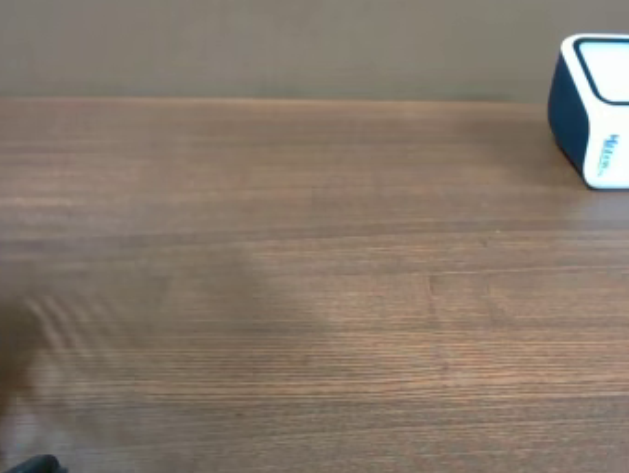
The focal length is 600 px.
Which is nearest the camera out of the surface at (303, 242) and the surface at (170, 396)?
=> The surface at (170, 396).
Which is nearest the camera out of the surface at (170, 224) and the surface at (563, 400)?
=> The surface at (563, 400).
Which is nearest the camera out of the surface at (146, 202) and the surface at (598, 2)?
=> The surface at (146, 202).
